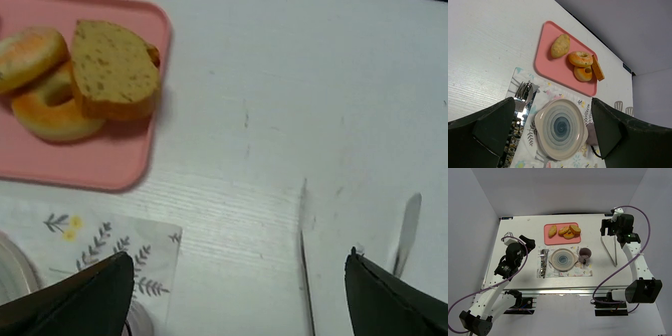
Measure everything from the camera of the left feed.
the bread located at x=114, y=67 width estimate: 0.082 m
the bread located at x=114, y=67 depth (from camera): 0.378 m
